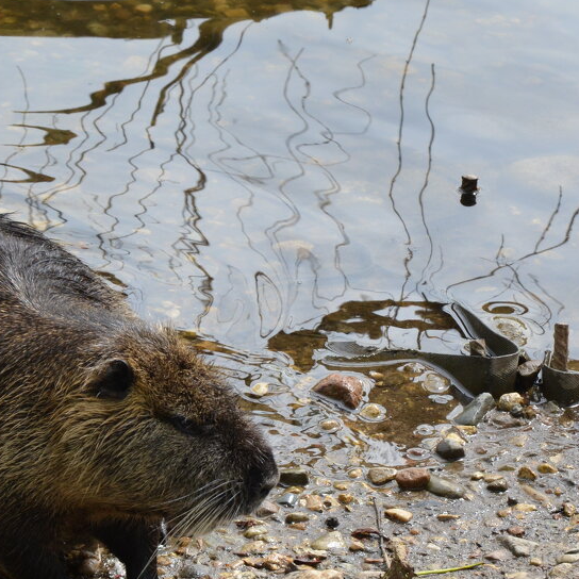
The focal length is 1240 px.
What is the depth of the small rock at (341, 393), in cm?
555.1
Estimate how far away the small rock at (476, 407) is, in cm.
543.4
